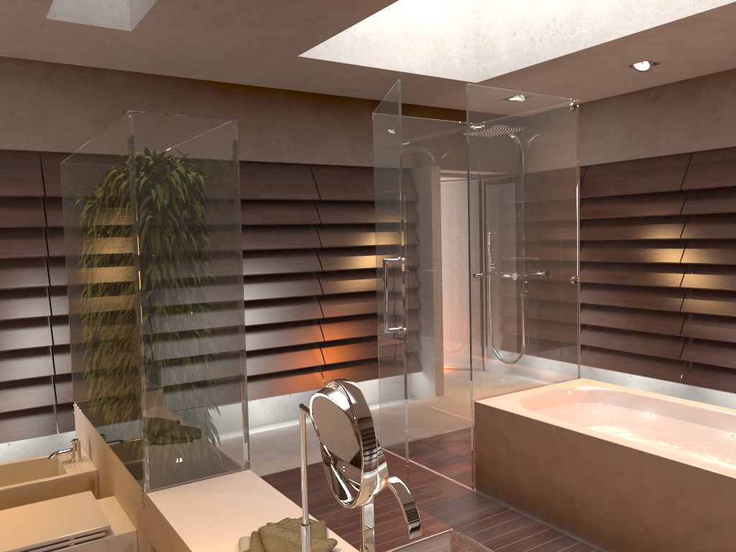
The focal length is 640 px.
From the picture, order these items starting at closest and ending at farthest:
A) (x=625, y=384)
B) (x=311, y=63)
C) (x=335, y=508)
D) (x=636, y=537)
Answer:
(x=636, y=537), (x=335, y=508), (x=311, y=63), (x=625, y=384)

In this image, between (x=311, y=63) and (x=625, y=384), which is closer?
(x=311, y=63)

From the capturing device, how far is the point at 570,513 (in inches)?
116

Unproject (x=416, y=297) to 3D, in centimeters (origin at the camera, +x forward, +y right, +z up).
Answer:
(435, 33, -14)

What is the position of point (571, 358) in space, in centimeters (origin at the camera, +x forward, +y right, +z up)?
(391, 125, -50)

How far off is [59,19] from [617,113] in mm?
4316

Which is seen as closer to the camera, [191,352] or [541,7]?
[191,352]

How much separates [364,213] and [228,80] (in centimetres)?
157

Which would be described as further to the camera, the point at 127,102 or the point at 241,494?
the point at 127,102

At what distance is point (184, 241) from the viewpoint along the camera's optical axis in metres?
2.06

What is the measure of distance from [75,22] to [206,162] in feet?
5.48

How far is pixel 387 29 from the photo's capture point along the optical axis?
418cm

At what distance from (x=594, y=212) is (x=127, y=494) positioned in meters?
4.61

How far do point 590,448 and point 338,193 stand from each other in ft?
9.88

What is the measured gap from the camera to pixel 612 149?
550 centimetres

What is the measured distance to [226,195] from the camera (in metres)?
2.13

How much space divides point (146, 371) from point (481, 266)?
2004mm

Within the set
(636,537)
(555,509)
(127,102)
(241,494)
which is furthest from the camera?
(127,102)

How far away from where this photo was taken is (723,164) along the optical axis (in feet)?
15.5

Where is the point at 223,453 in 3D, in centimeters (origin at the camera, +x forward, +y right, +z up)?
(216, -49, -60)

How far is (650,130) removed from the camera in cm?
519

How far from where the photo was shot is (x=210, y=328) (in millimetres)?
2118

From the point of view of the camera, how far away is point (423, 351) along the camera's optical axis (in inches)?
173
